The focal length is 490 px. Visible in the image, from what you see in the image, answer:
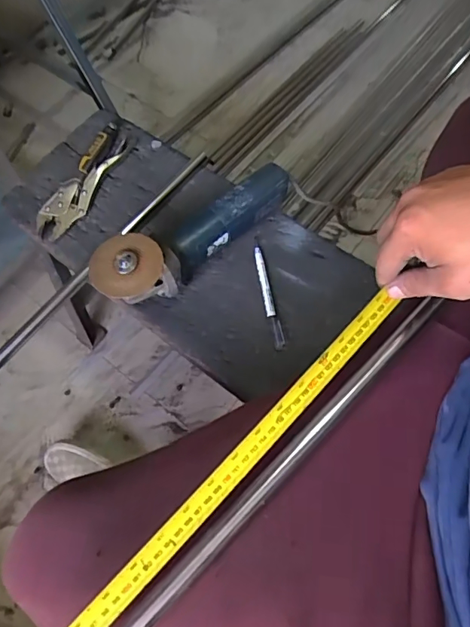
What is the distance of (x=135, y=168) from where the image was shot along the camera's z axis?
760 mm

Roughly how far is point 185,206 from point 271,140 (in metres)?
0.598

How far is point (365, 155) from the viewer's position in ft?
3.889

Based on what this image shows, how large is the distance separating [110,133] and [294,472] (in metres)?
0.598

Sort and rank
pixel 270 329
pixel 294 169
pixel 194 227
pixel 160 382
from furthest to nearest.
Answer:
pixel 294 169, pixel 160 382, pixel 194 227, pixel 270 329

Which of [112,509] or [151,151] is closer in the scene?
[112,509]

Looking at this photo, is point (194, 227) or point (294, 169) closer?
point (194, 227)

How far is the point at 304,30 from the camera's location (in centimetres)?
130.1

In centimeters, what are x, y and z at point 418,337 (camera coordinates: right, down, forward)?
(16.3, 2.1, 44.3)

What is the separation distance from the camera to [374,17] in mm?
1290

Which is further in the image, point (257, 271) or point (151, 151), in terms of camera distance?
point (151, 151)

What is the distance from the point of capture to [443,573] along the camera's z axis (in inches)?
13.95

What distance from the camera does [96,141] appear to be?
2.468ft

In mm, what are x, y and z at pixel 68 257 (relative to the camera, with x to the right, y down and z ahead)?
(-240, -81, 710)

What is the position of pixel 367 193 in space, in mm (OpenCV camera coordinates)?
(313, -285, 1168)

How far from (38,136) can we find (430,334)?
1.222 metres

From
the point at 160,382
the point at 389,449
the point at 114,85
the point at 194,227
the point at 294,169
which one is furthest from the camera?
the point at 114,85

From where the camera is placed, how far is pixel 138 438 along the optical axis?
0.998 meters

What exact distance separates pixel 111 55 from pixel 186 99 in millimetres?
306

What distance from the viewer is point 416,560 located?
14.37 inches

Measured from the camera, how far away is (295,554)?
0.373m

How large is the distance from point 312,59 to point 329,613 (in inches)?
50.77

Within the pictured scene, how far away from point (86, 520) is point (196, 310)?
0.322m
